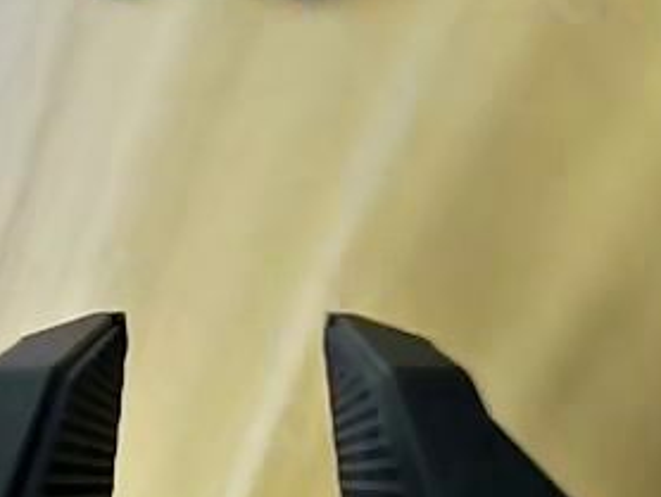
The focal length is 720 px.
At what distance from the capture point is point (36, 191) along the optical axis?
1.129 feet

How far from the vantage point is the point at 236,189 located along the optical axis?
0.222 m

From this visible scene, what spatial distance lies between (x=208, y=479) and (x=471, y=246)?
9.8cm

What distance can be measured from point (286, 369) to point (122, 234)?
11.3 centimetres

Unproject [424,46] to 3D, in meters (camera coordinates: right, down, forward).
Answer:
(0.022, -0.048, 0.181)

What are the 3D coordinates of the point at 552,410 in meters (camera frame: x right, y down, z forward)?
(0.039, 0.029, 0.139)

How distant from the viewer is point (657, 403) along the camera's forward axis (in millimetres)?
129

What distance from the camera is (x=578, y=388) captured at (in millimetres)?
136

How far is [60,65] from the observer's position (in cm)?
35.7

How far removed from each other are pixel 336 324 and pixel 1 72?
411mm

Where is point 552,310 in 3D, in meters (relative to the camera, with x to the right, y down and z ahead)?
(0.040, 0.012, 0.143)

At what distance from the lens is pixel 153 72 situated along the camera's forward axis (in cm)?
28.0

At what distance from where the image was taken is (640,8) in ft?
0.478

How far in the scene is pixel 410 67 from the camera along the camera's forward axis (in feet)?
0.599

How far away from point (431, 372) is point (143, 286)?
0.189m

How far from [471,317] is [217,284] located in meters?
0.089

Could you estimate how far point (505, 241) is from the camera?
15.3 cm
